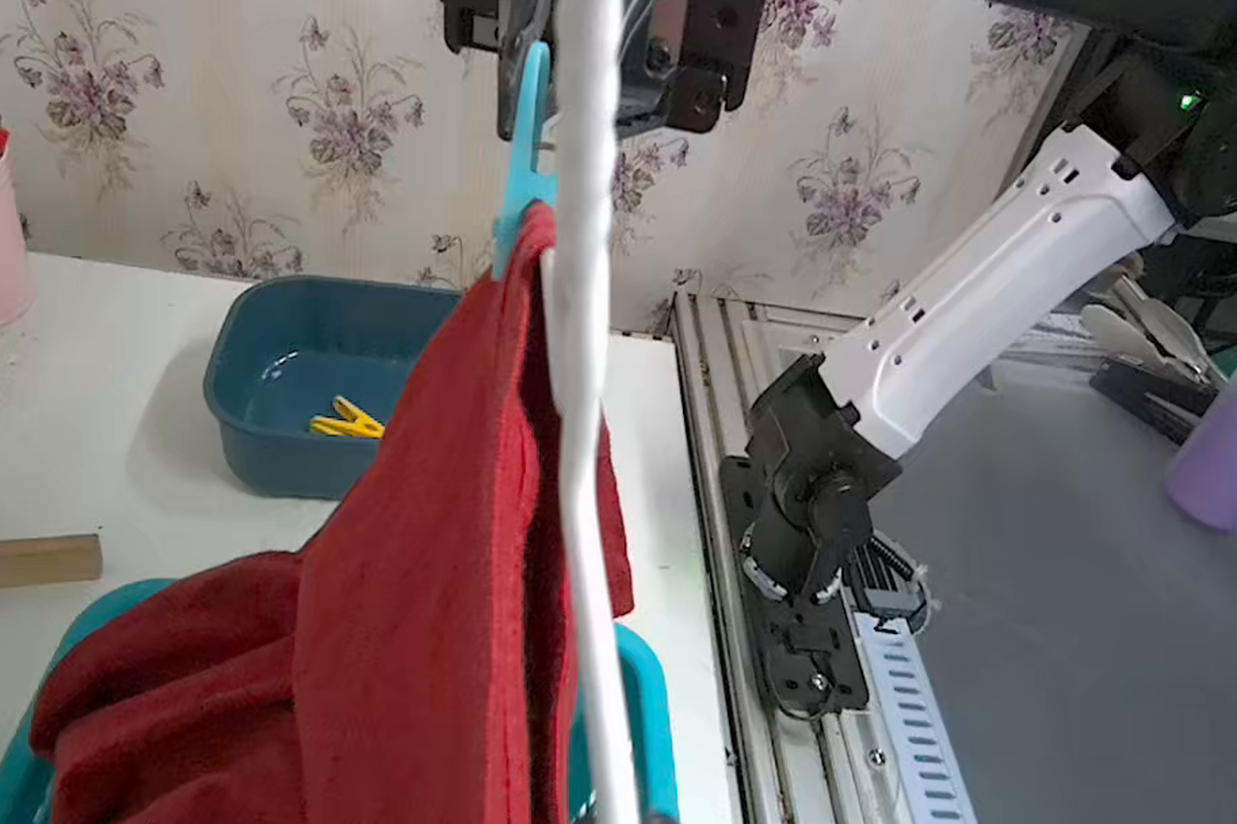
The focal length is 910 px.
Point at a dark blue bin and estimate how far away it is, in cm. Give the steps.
Position in the image: (315, 339)
Edges: (245, 487), (359, 280)
Apparent size = √((359 - 245)² + (487 - 280)²) = 236 px
Real size ≈ 17.0 cm
Distance = focal length × real size / apparent size = 910 × 17.0 / 236 = 65.6 cm
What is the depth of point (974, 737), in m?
0.568
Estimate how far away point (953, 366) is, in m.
0.516
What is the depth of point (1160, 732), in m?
0.597
